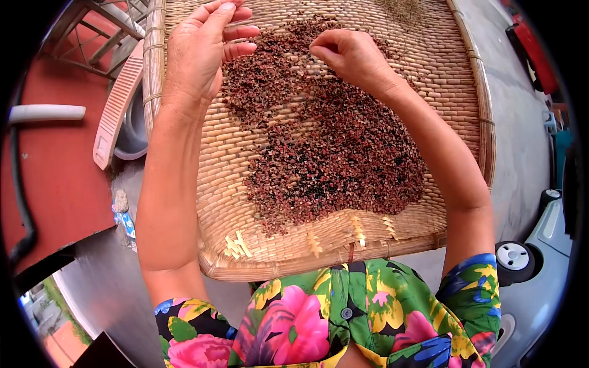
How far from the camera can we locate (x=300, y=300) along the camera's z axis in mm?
212

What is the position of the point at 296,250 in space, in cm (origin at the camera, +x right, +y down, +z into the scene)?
(1.1, 10.4, 32.3)

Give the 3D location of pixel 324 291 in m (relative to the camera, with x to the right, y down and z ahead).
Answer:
(0.042, 0.122, 0.204)

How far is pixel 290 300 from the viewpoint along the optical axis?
0.692ft

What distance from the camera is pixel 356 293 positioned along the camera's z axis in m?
0.205

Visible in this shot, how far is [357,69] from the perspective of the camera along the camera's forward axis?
16.9cm

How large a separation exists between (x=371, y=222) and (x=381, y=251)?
0.213 ft

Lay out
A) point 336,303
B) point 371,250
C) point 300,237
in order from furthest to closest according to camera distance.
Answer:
point 300,237, point 371,250, point 336,303

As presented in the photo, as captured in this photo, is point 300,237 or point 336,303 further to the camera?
point 300,237

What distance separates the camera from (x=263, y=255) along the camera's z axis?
1.066 ft

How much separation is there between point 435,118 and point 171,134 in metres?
0.270

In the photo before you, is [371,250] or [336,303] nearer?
[336,303]

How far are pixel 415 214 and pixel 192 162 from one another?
1.313 feet

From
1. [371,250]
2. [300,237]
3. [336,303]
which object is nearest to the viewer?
[336,303]

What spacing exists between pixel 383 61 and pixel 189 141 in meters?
0.226

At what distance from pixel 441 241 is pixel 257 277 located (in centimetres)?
31.0

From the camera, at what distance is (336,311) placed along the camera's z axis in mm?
194

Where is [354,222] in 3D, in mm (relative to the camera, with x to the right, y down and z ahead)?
(113, 54, 314)

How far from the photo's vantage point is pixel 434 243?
0.795ft

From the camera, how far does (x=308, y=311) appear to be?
0.598ft

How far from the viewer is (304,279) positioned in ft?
0.798

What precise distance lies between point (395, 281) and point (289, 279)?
147 mm
